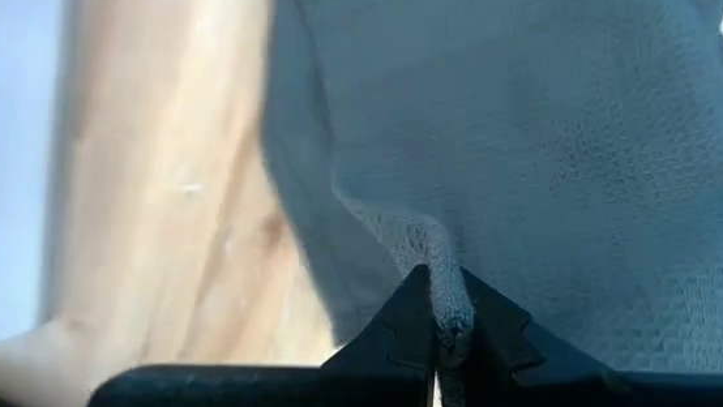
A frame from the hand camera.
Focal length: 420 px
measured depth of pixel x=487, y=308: 7.6 cm.
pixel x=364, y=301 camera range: 19.8 cm.
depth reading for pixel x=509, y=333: 6.6 cm.
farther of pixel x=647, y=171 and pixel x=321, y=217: Pixel x=321, y=217.
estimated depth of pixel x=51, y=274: 24.8 cm.
